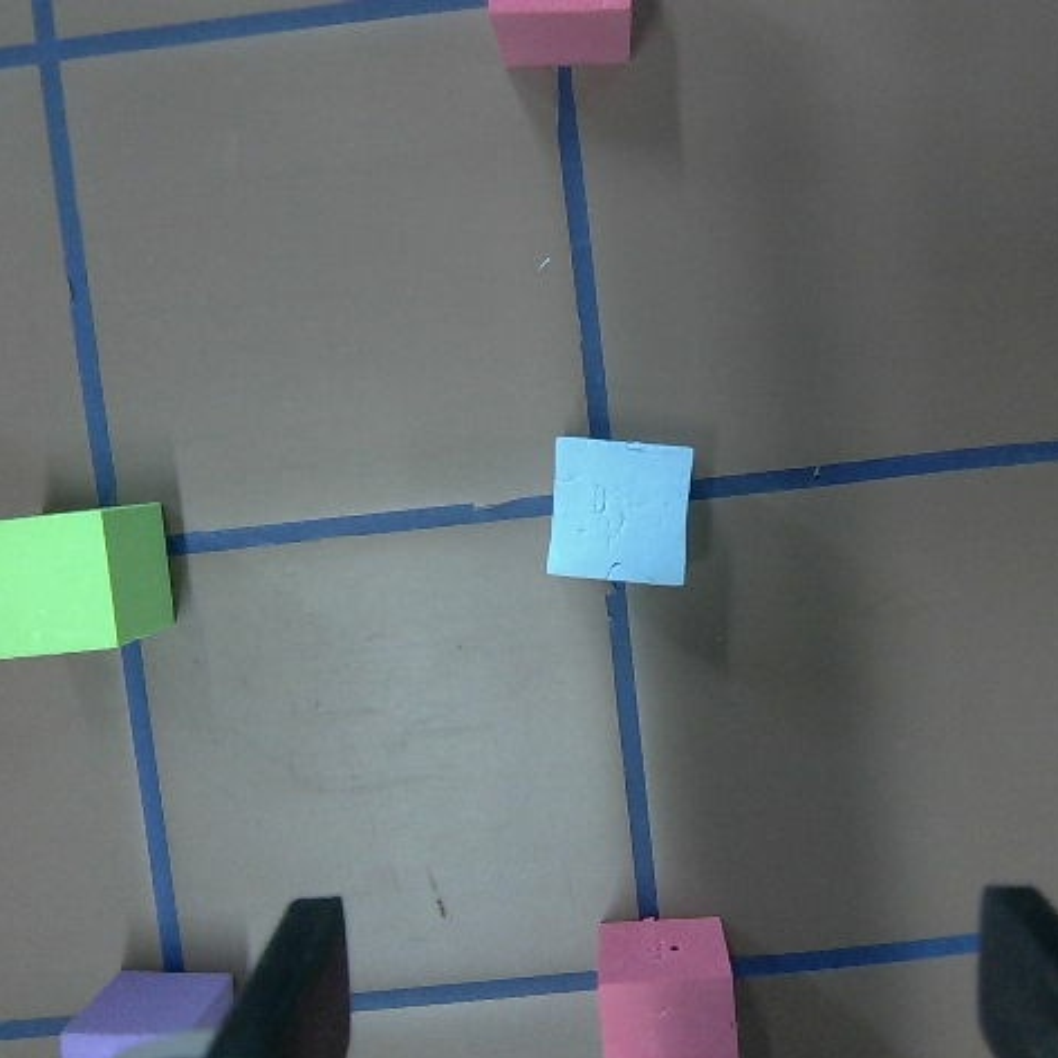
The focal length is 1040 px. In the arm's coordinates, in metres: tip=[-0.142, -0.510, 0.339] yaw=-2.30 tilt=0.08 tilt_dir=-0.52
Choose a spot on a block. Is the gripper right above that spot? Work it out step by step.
Block: pixel (72, 581)
Going straight down, the gripper lands at: (620, 638)
Offset right in the picture ~ -0.235 m
Offset up in the picture ~ 0.037 m
Picture right, in the arm's axes = (cos(yaw), sin(yaw)) = (cos(-2.30), sin(-2.30)) = (-0.666, -0.746)
Picture up, in the arm's axes = (-sin(yaw), cos(yaw)) = (0.746, -0.666)
Move = offset right * picture right + offset up * picture up = -0.235 * (-0.666, -0.746) + 0.037 * (0.746, -0.666) = (0.184, 0.151) m
Target = tip + move = (-0.142, -0.510) + (0.184, 0.151) = (0.042, -0.359) m
Length of the move = sqrt(0.184**2 + 0.151**2) = 0.238 m
Lined up (within 0.02 m)? 0.238 >= 0.02, so no
